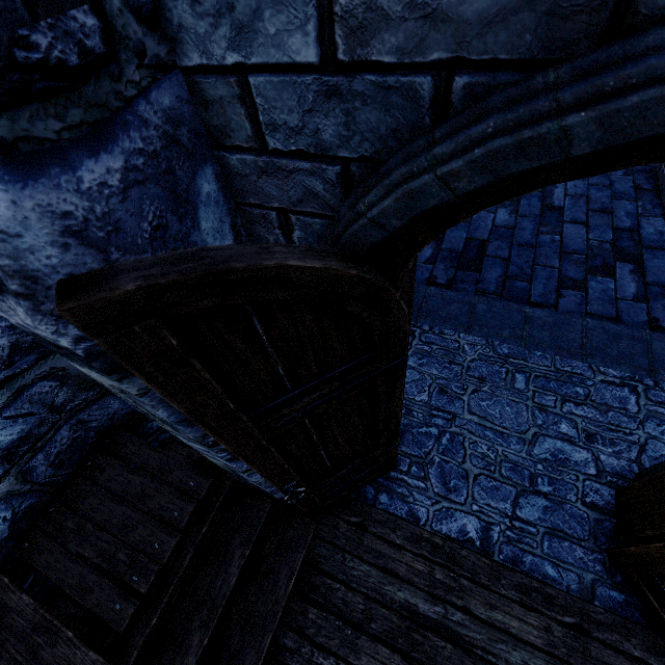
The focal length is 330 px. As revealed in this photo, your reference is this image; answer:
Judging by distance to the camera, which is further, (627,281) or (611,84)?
(627,281)

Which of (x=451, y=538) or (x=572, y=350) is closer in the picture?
(x=451, y=538)

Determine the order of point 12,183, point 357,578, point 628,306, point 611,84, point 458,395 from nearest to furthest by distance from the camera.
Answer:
1. point 611,84
2. point 12,183
3. point 357,578
4. point 458,395
5. point 628,306

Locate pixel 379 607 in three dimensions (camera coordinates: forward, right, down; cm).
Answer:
(233, 33, 192)

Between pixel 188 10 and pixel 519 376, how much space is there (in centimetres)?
343

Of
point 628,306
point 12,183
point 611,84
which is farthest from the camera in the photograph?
point 628,306

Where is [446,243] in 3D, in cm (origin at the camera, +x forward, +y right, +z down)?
(446, 153, -119)

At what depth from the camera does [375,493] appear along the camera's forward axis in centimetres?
277

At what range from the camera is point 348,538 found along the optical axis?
259 cm

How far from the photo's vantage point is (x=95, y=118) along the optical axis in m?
0.70

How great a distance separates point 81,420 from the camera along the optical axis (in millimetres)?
2525

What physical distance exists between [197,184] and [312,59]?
47cm

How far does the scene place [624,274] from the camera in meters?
3.79

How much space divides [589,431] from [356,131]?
3225 millimetres

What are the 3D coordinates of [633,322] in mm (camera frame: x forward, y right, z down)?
(3412, 3087, -101)

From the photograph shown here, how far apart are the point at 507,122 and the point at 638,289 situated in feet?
14.3

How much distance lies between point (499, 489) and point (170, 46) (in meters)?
3.20

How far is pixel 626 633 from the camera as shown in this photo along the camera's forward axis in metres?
2.10

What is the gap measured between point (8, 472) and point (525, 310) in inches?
181

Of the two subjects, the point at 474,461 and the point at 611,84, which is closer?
the point at 611,84

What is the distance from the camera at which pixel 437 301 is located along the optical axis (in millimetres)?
3842

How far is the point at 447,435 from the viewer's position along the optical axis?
9.71ft

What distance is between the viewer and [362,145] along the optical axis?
0.81 meters
